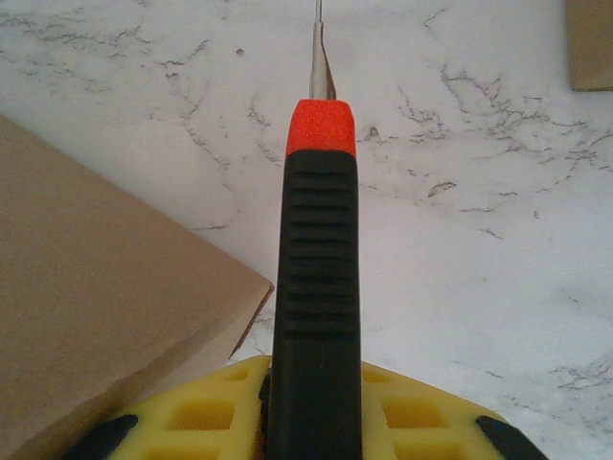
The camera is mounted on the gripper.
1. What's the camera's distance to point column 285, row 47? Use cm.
20 centimetres
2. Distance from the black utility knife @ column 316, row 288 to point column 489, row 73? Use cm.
18 centimetres
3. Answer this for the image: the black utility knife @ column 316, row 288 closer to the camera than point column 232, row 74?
yes
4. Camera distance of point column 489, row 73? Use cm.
19 centimetres
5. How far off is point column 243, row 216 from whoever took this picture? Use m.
0.20 metres
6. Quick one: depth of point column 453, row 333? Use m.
0.19 metres
